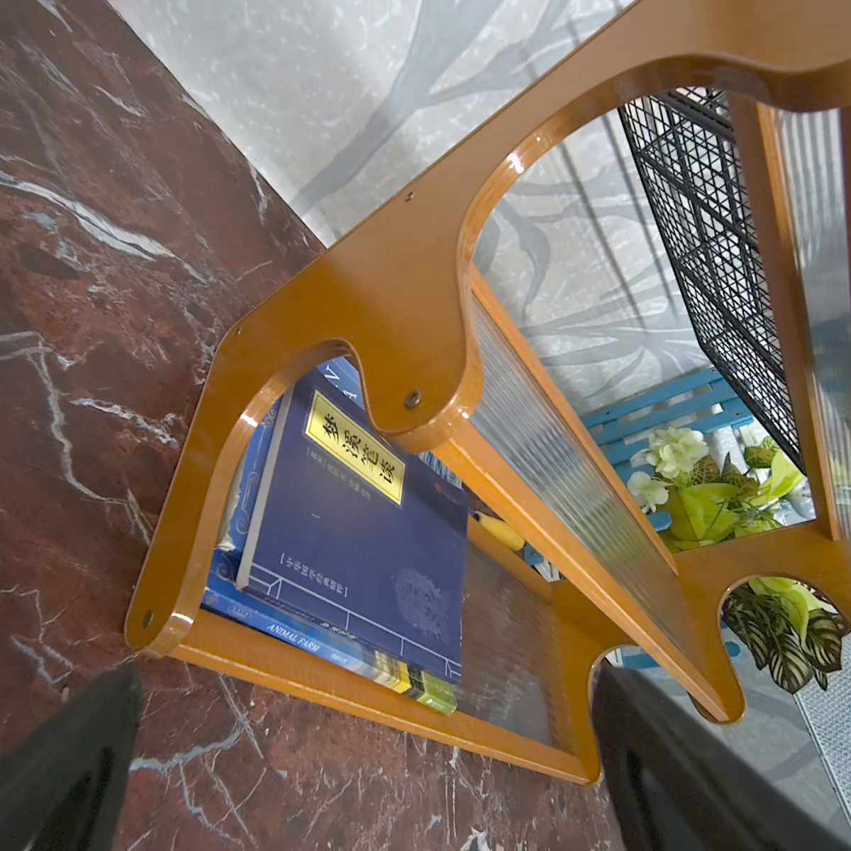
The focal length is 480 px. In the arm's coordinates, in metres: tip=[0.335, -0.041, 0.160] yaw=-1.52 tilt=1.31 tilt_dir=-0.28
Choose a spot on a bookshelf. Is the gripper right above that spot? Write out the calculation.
Bookshelf: pixel (834, 81)
Where the gripper would land: (40, 758)
Error right in the picture ≈ 0.022 m
Error up in the picture ≈ 0.109 m
Picture right, in the arm's axes = (cos(yaw), sin(yaw)) = (cos(-1.52), sin(-1.52)) = (0.051, -0.999)
Picture up, in the arm's axes = (-sin(yaw), cos(yaw)) = (0.999, 0.051)
Move = error right * picture right + error up * picture up = 0.022 * (0.051, -0.999) + 0.109 * (0.999, 0.051) = (0.110, -0.016) m
New position = tip + move = (0.335, -0.041) + (0.110, -0.016) = (0.445, -0.057) m
Distance to move = sqrt(0.110^2 + (-0.016)^2) = 0.111 m
Lined up (within 0.02 m)? 0.111 >= 0.02, so no
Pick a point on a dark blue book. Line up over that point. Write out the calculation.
Dark blue book: pixel (357, 542)
Where the gripper would land: (40, 758)
Error right in the picture ≈ 0.112 m
Error up in the picture ≈ 0.104 m
Picture right, in the arm's axes = (cos(yaw), sin(yaw)) = (cos(-1.52), sin(-1.52)) = (0.051, -0.999)
Picture up, in the arm's axes = (-sin(yaw), cos(yaw)) = (0.999, 0.051)
Move = error right * picture right + error up * picture up = 0.112 * (0.051, -0.999) + 0.104 * (0.999, 0.051) = (0.110, -0.107) m
New position = tip + move = (0.335, -0.041) + (0.110, -0.107) = (0.445, -0.148) m
Distance to move = sqrt(0.110^2 + (-0.107)^2) = 0.153 m
Already lined up (within 0.02 m)? 0.153 >= 0.02, so no
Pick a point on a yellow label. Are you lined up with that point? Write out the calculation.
Yellow label: pixel (333, 430)
Where the gripper would land: (40, 758)
Error right in the picture ≈ 0.082 m
Error up in the picture ≈ 0.160 m
Picture right, in the arm's axes = (cos(yaw), sin(yaw)) = (cos(-1.52), sin(-1.52)) = (0.051, -0.999)
Picture up, in the arm's axes = (-sin(yaw), cos(yaw)) = (0.999, 0.051)
Move = error right * picture right + error up * picture up = 0.082 * (0.051, -0.999) + 0.160 * (0.999, 0.051) = (0.164, -0.074) m
New position = tip + move = (0.335, -0.041) + (0.164, -0.074) = (0.499, -0.115) m
Distance to move = sqrt(0.164^2 + (-0.074)^2) = 0.180 m
Lined up (within 0.02 m)? 0.180 >= 0.02, so no
